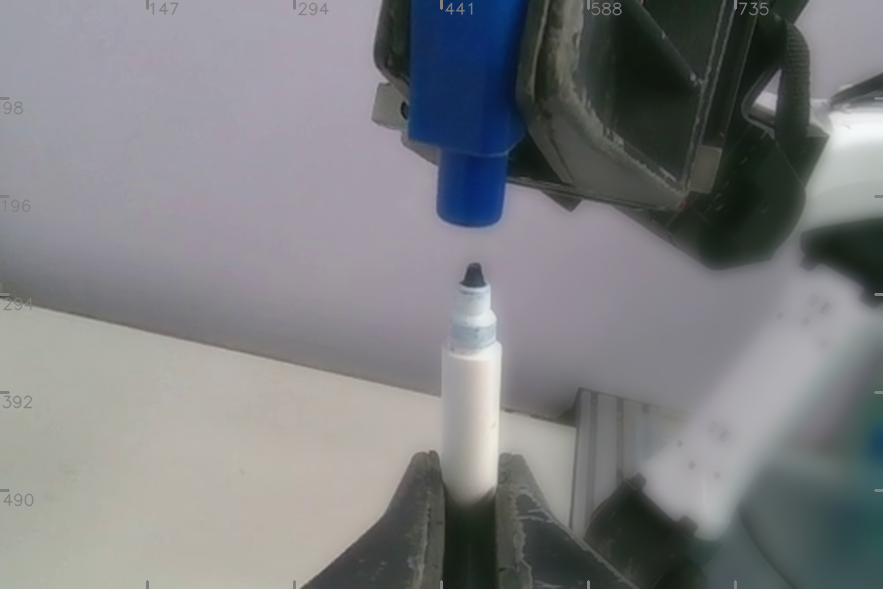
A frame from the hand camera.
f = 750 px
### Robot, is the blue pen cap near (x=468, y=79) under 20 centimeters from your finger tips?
yes

